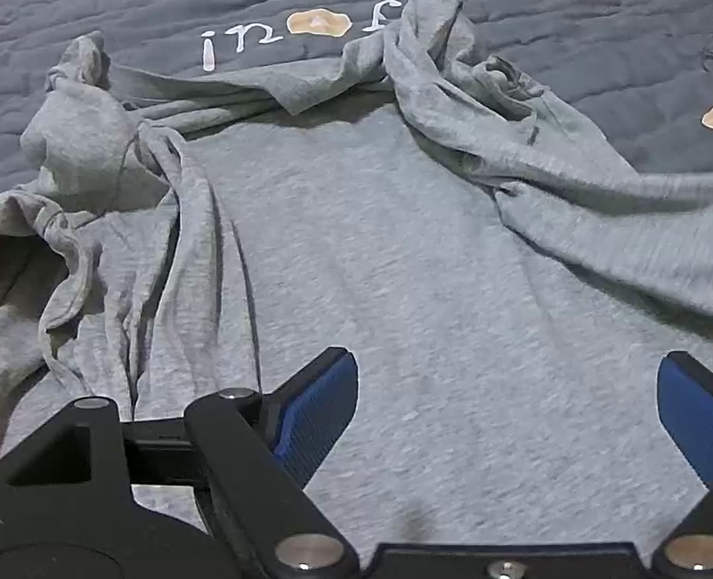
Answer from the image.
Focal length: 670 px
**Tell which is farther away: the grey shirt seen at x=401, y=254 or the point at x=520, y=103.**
The point at x=520, y=103, I'd say.

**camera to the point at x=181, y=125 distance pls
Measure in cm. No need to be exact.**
Depth: 40 centimetres.

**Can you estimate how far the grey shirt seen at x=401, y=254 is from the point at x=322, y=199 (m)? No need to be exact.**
Looks like 0.06 metres.

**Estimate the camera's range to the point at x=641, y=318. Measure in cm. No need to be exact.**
Somewhere near 28 centimetres.

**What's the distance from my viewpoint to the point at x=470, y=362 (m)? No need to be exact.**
0.26 metres or so.

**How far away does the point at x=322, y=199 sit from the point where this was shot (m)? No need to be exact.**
Maybe 0.35 metres.

